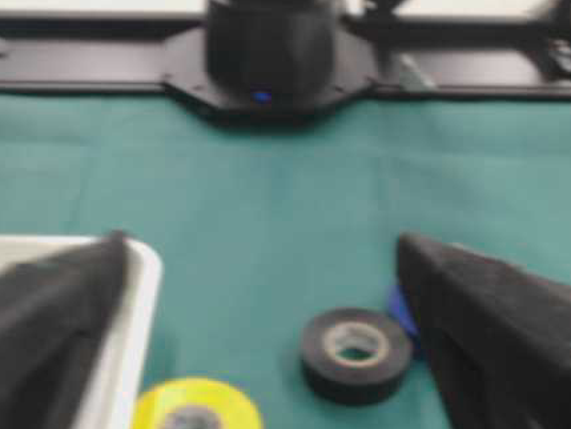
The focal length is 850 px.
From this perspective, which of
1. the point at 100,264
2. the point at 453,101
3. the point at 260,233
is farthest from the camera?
the point at 453,101

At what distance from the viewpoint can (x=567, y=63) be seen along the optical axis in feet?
2.94

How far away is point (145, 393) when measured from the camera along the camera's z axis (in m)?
0.50

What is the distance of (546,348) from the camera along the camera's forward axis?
101mm

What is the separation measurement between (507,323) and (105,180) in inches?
23.60

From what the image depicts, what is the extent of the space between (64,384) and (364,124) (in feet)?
2.15

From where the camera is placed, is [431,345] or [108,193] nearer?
[431,345]

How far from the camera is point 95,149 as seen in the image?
2.377 feet

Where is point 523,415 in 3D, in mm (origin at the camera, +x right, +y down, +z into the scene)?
(35, 30, 126)

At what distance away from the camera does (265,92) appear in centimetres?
77.4

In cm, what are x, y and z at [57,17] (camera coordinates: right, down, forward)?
(-25.3, -21.8, 93.1)

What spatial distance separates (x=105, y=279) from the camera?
144 mm

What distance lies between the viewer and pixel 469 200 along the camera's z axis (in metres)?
0.68

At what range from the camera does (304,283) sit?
58.7 centimetres

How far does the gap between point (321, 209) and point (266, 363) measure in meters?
0.17

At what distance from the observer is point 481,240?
634 mm

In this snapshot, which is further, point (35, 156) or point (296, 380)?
point (35, 156)

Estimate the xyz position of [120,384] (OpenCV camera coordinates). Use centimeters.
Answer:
(-8.8, 9.1, 45.1)

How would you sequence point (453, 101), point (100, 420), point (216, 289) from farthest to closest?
point (453, 101)
point (216, 289)
point (100, 420)

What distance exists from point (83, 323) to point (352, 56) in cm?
73.7

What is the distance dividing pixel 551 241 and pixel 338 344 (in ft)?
0.68

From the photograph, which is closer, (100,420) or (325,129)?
(100,420)

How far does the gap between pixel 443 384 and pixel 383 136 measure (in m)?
0.62
